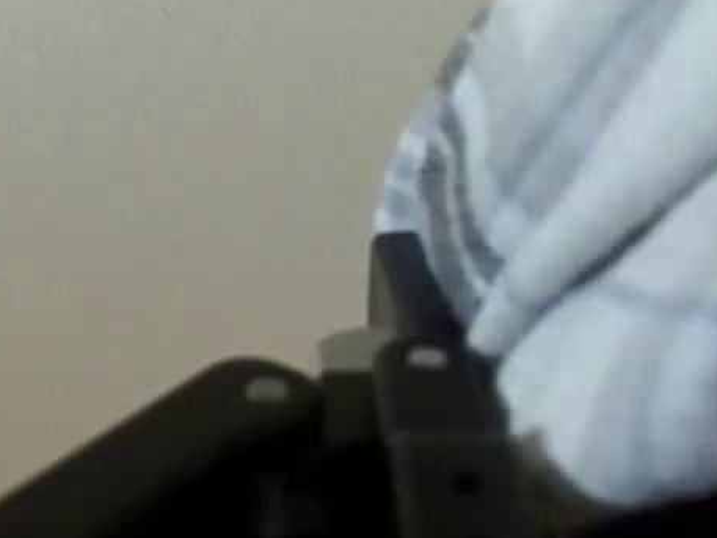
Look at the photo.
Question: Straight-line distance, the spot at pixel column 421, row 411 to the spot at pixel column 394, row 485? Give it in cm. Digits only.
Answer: 2

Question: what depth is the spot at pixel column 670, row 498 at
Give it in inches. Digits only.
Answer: 4

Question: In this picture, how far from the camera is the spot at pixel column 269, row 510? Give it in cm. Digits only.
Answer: 12

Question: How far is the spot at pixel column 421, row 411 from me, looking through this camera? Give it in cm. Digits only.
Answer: 12

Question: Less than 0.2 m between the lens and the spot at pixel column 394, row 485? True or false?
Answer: True

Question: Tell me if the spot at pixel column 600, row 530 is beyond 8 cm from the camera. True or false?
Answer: True

